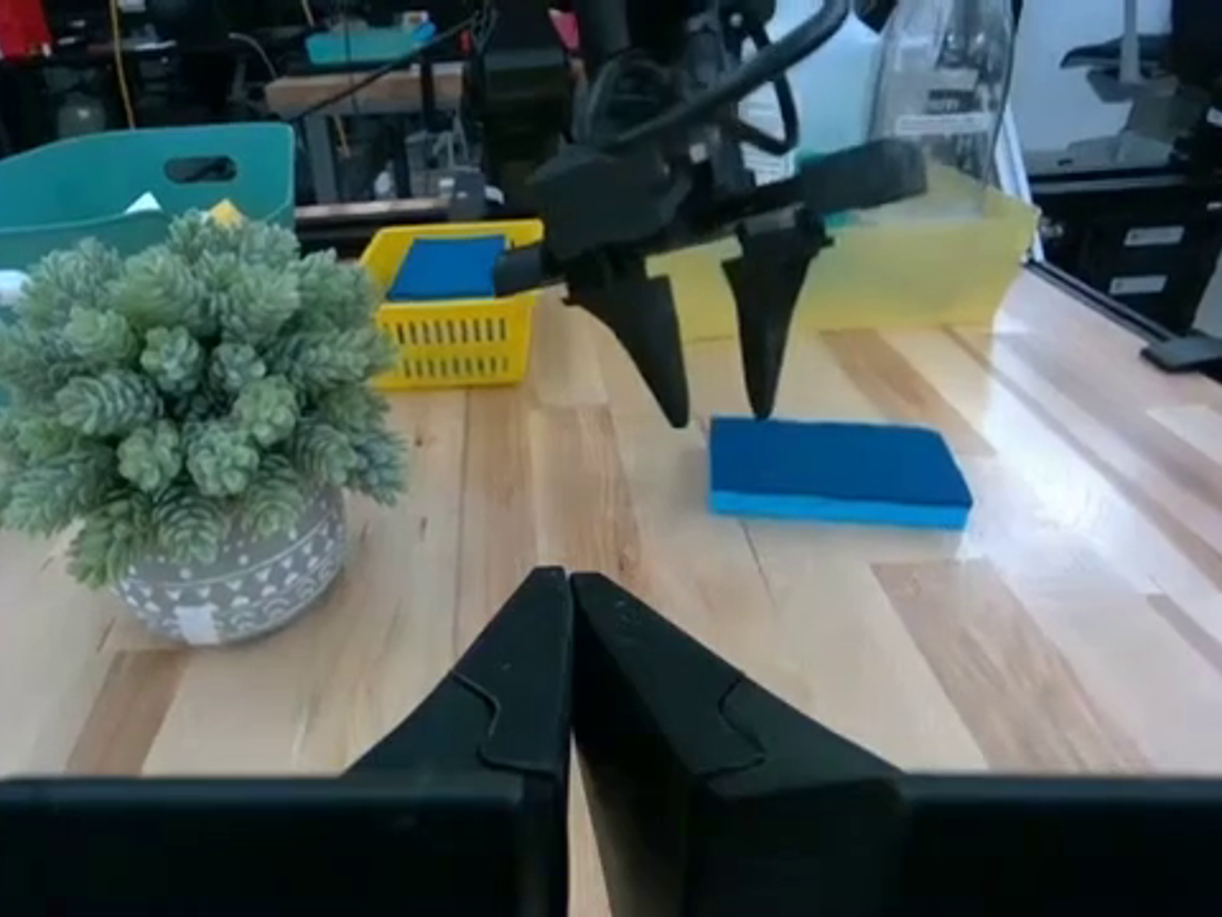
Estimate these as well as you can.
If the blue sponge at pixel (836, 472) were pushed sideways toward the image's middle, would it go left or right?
Left.

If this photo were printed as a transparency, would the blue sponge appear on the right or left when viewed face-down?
Left.

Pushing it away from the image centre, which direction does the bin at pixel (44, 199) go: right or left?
Left.

